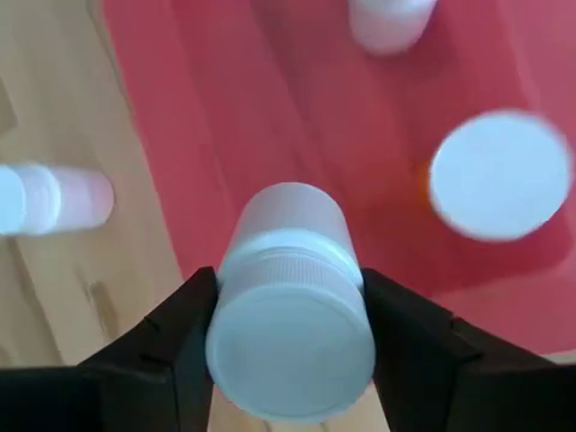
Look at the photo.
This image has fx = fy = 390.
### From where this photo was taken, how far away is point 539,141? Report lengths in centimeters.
Its depth is about 14.0 cm.

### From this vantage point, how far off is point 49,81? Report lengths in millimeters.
Around 252 mm.

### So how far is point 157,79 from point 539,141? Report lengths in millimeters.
Looks like 203 mm.

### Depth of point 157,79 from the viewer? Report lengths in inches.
The depth is 9.4 in.

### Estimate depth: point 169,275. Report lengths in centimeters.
About 24.3 cm.

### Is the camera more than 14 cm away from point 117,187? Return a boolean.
true

